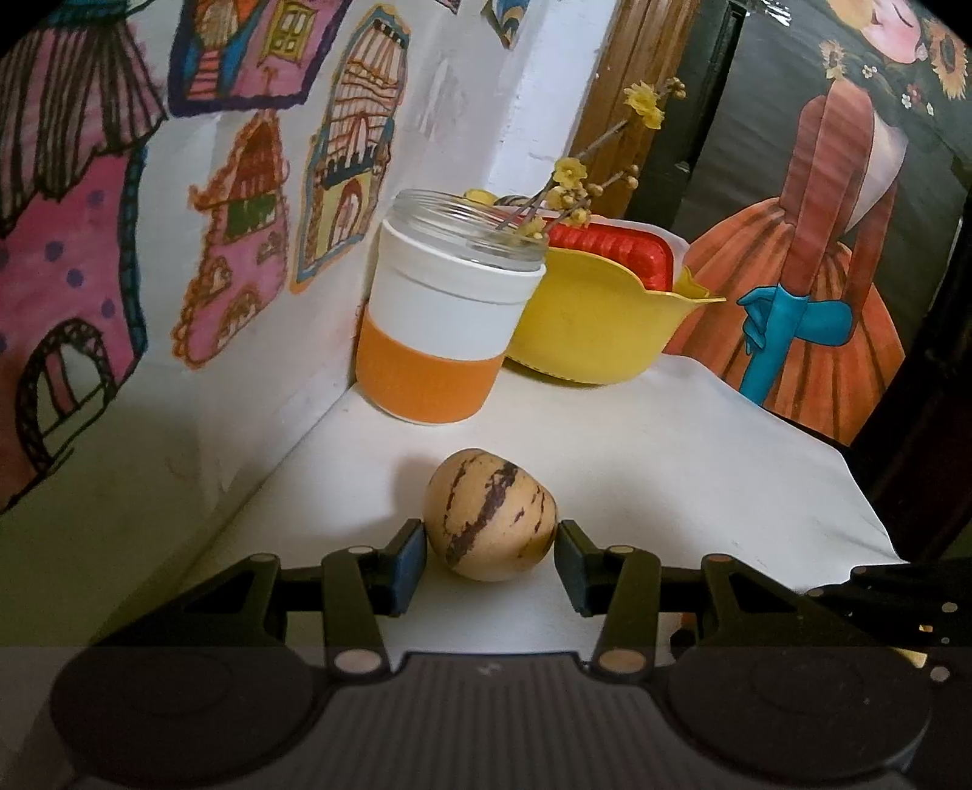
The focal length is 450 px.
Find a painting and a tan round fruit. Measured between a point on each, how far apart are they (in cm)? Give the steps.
Painting: at (349, 160), depth ≈ 13.4 cm
Tan round fruit: at (491, 519), depth ≈ 14.1 cm
Offset across the image ≈ 13.3 cm
Depth offset = 14.1 − 13.4 = 0.7 cm
Distance = √(offset across the image² + depth offset²) = √(13.3² + 0.7²) = 13.3 cm
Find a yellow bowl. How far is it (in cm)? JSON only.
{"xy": [592, 324], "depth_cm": 26.8}
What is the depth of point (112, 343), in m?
0.06
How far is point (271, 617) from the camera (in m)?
0.07
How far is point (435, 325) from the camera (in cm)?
19.9
